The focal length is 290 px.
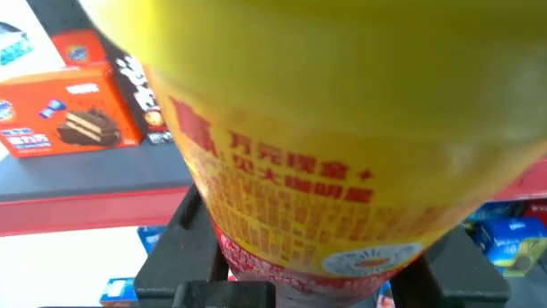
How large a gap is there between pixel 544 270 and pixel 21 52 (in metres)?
1.074

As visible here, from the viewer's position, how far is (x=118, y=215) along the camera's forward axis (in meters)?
0.323

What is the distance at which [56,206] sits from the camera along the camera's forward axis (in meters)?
0.319

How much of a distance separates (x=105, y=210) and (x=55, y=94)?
142 mm

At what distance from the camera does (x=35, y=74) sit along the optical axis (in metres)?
0.331

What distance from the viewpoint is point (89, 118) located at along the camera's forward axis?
0.350 m

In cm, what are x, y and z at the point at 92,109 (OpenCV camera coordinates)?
(-20.8, -5.2, 34.2)

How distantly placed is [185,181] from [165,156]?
55 millimetres

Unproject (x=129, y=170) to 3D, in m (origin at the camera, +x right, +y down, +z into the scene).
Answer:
(-0.163, 0.018, 0.339)

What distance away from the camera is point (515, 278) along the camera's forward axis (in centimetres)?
59.0

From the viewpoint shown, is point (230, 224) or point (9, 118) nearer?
point (230, 224)

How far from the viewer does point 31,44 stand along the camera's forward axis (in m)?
0.505

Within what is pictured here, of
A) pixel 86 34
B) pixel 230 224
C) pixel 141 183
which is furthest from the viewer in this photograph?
pixel 86 34

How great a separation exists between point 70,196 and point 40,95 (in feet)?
0.384

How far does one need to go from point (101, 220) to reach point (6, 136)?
0.532 feet

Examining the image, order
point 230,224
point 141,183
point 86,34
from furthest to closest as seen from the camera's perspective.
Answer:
point 86,34 → point 141,183 → point 230,224

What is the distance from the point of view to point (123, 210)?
32.0 cm

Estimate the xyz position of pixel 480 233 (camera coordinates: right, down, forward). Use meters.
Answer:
(0.401, 0.155, 0.559)

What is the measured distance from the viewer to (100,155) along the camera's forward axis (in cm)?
36.8

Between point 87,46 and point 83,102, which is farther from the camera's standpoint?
point 87,46

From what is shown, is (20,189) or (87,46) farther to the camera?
(87,46)

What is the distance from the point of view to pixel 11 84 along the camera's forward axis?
1.054 ft

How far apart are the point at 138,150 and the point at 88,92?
0.271 ft
